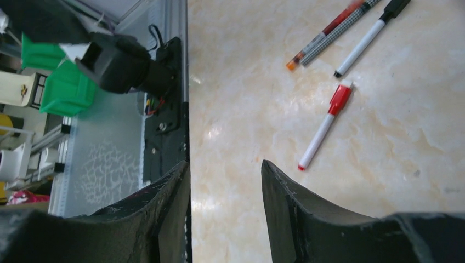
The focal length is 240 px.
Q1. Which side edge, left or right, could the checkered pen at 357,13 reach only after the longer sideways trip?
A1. Left

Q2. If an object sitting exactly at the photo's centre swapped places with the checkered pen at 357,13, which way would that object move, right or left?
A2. Right

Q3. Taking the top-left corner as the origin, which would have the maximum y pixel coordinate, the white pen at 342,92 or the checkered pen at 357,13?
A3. The white pen

